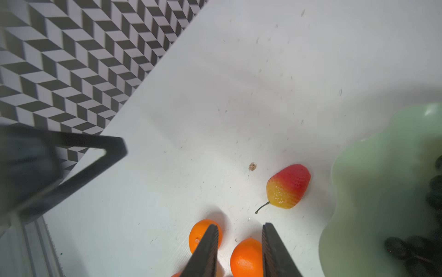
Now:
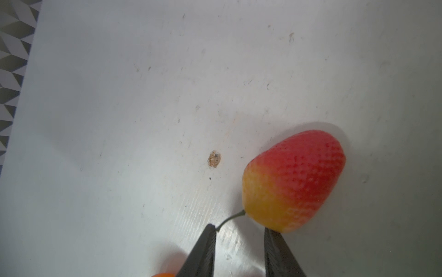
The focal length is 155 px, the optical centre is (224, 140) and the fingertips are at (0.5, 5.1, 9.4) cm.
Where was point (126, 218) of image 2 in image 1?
[188, 187]
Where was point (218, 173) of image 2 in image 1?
[253, 174]
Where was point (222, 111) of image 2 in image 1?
[262, 144]
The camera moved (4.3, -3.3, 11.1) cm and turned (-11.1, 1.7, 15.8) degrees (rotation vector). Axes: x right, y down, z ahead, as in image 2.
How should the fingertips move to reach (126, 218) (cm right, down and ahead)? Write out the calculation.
Same point in image 1: (188, 187)
Lens distortion: small
Without the rotation = (188, 187) rotated by (11.1, -1.7, -15.8) degrees = (194, 164)
Disparity in x = 194 − 126 = 68 px
Pixels from centre = 194 − 224 = -30 px
Depth = (focal length × move right − pixels from centre × move ahead) / disparity = (155 × 4.3 − (-30) × 11.1) / 68 = (666.5 − (-333)) / 68 = 999.5 / 68 = 14.7 cm
Right of the camera ≈ -9.3 cm
Down from the camera ≈ 6.9 cm
Offset = (right, down, depth) − fingertips = (-9.3, 6.9, 14.7) − (0.5, 5.1, 9.4) = (-9.8, 1.8, 5.3) cm
Between the fingers? no
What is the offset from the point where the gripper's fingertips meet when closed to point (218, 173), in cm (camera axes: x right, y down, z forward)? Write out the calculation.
Same point in image 1: (253, 174)
Lens distortion: small, but non-square pixels can throw off triangulation
Depth by eye ≈ 11.4 cm
Right of the camera = (x − centre x) × depth / focal length = (218 − 224) × 11.4 / 155 = -0.4 cm
Down from the camera = (y − centre y) × depth / focal length = (173 − 140) × 11.4 / 155 = 2.4 cm
Offset = (right, down, depth) − fingertips = (-0.4, 2.4, 11.4) − (0.5, 5.1, 9.4) = (-0.9, -2.7, 2.0) cm
Between the fingers? no
